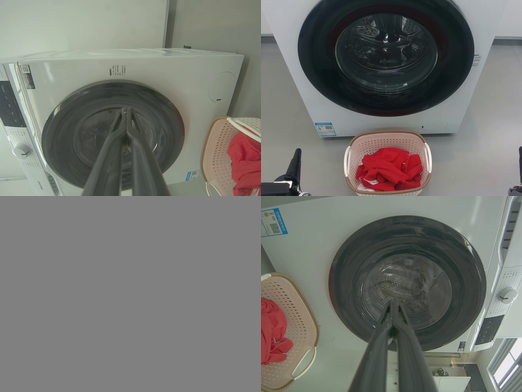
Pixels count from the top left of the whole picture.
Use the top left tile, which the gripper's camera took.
Can you tell how far the surface at (26, 48) is from the camera? 921 millimetres
How far is it from the laundry basket at (214, 147) over to the washing machine at (149, 68)? 365 millimetres
distance from camera to the washing machine at (149, 68)? 416 millimetres
Give the depth of the laundry basket at (214, 147) relative to the camera. 463 millimetres
